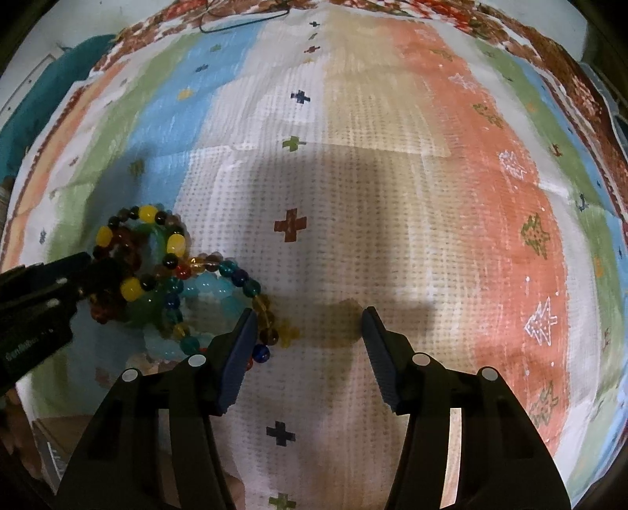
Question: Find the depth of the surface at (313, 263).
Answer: 0.126 metres

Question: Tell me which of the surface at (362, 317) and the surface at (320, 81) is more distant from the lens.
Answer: the surface at (320, 81)

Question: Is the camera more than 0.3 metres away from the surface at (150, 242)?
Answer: no

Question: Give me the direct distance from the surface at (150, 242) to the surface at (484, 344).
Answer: 0.220 metres

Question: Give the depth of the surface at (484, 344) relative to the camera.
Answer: 0.110 metres

